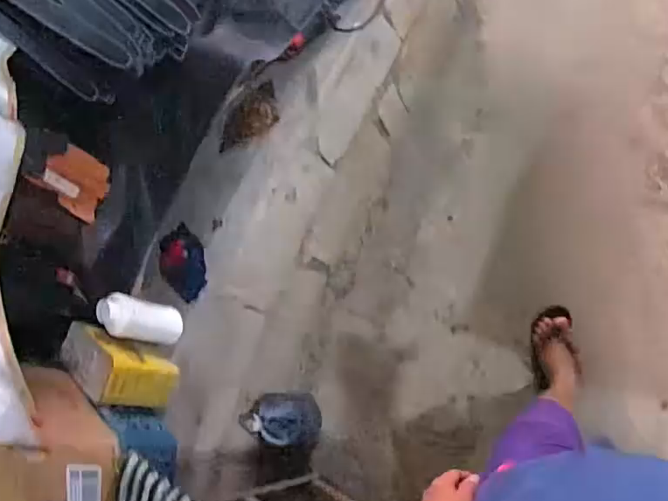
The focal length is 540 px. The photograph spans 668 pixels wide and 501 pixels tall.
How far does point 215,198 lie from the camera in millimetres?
1186

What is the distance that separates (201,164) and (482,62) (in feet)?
3.32

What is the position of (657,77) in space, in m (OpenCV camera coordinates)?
(0.949, -0.513, 1.325)

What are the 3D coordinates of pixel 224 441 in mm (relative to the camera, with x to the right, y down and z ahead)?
(-303, 475, 1287)

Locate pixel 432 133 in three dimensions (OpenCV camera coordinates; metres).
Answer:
(0.281, -0.338, 1.511)

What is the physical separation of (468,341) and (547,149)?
0.60m

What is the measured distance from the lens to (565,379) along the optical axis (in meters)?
1.11

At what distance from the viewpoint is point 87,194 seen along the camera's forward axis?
37.67 inches

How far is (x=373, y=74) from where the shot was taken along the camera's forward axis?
4.549 feet

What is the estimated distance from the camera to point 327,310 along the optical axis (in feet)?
4.87

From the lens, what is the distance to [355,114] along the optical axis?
137.7cm

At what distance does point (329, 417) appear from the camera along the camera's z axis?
1433 millimetres

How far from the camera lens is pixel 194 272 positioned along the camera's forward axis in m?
1.21

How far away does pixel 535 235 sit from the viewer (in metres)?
1.45
